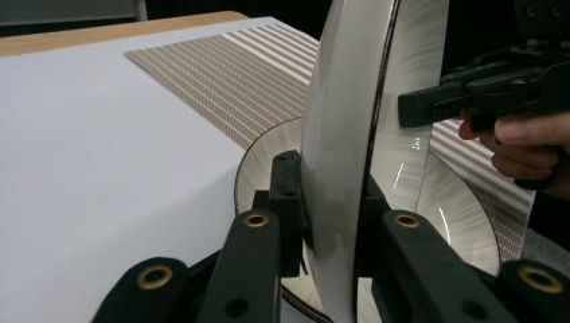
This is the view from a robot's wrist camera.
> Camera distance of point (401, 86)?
197 millimetres from the camera.
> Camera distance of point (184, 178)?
235 millimetres from the camera.
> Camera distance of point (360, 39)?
67 millimetres from the camera.
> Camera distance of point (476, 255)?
195 millimetres from the camera.
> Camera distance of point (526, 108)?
177 millimetres from the camera.
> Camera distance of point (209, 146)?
268 millimetres from the camera.
